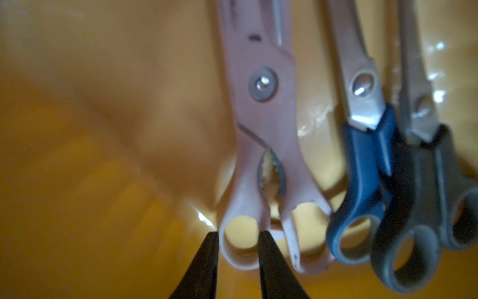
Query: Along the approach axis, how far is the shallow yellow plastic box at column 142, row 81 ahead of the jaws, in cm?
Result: 1.7 cm
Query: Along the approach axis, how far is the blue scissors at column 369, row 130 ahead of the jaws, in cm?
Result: 0.5 cm
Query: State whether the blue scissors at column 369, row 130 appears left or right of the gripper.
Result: right
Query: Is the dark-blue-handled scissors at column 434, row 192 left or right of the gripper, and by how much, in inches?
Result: 3.1 in to the right
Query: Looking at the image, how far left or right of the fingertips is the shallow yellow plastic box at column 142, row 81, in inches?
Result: 1.7 in to the left
